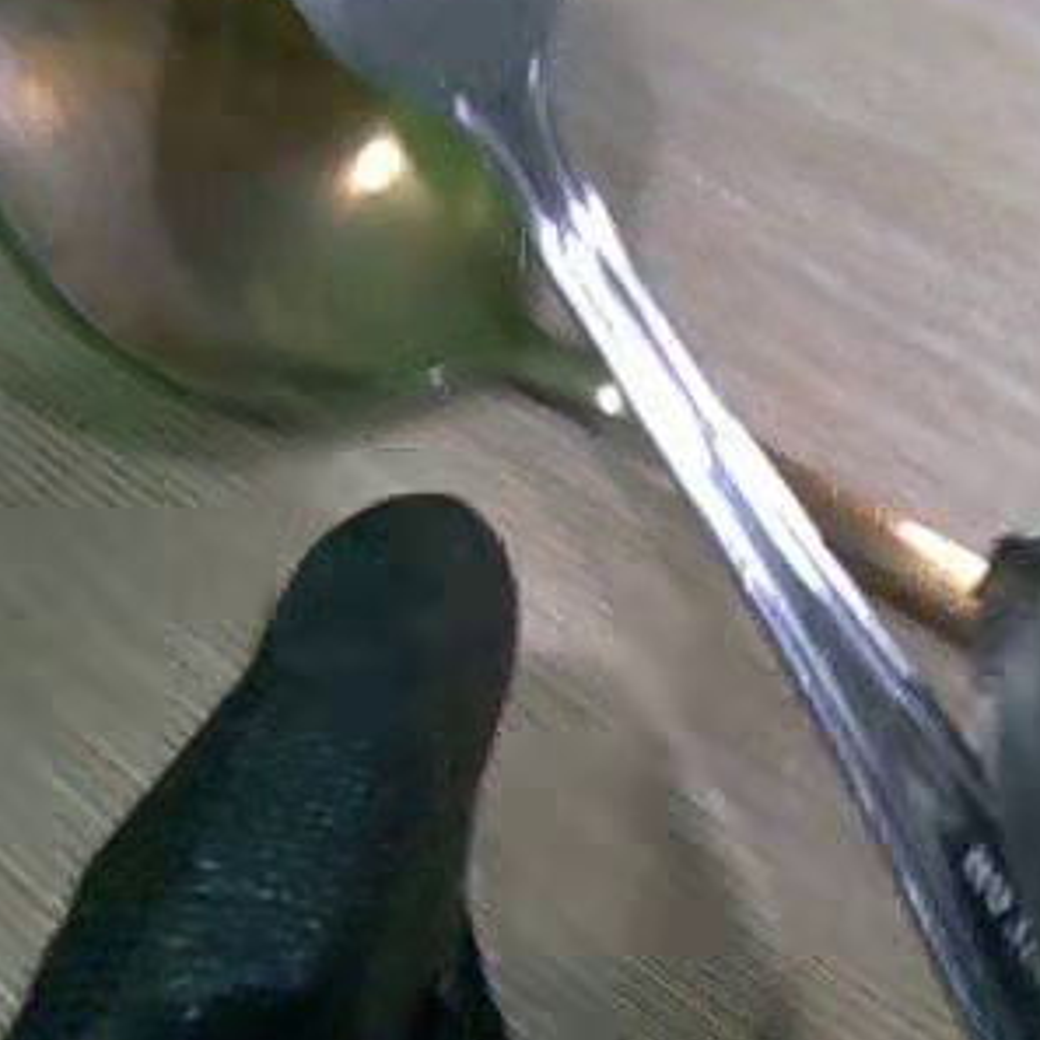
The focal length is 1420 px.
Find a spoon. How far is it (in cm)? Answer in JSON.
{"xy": [274, 232], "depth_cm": 13.5}
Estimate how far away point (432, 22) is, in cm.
14.4
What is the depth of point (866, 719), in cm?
11.8
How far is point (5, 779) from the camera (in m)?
0.122
